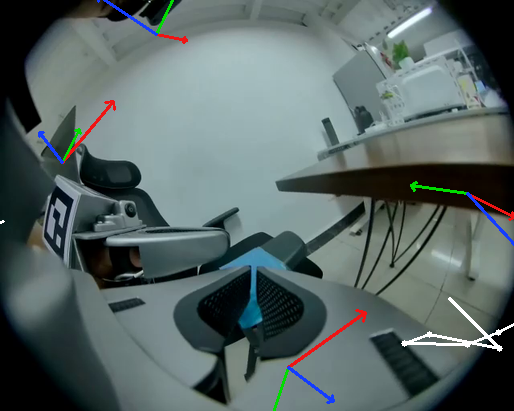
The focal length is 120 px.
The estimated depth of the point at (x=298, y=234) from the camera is 89.2 centimetres.
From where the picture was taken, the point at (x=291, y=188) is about 22.2 centimetres away.
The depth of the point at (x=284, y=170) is 81.4 centimetres.
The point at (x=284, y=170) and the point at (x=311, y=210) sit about 37.9 centimetres from each other.
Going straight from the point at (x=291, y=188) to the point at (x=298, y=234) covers 76.6 centimetres.
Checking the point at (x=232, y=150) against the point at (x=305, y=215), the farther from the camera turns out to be the point at (x=305, y=215).
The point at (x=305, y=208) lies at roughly 87.7 centimetres from the camera.
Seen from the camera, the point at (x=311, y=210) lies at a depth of 88.8 centimetres.
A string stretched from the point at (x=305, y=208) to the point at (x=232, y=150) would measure 66.3 centimetres.
